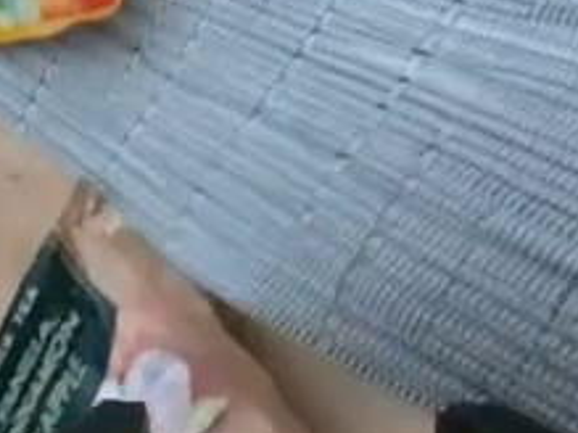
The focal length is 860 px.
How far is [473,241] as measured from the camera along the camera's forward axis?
0.10 m

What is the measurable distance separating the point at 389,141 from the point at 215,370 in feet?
0.13

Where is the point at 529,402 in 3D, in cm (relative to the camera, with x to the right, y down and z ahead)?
(2.7, 2.1, 9.7)

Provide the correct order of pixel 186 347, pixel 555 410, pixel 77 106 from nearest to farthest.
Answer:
pixel 555 410 → pixel 186 347 → pixel 77 106

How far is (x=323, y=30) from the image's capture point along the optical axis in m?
0.12

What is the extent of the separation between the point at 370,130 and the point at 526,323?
0.106ft

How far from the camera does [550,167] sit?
0.10m

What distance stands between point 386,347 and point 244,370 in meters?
0.02

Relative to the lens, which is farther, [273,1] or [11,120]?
[11,120]

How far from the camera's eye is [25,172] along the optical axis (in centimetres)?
14.5

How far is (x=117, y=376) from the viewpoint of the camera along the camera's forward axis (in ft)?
0.41

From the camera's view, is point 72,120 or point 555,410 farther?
point 72,120

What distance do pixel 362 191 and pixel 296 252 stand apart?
0.039 ft

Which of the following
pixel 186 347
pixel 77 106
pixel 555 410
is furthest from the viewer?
pixel 77 106

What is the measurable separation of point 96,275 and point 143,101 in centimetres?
2.9

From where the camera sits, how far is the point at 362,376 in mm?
107

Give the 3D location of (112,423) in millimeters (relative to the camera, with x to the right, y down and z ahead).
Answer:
(-19, 22, 90)

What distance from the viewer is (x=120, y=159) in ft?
0.45

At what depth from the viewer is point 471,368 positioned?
101 millimetres

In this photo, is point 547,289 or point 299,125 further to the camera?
point 299,125

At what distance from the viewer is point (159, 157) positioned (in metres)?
0.13

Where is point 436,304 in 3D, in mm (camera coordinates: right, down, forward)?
(18, 11, 105)

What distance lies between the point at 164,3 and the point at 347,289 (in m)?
0.06
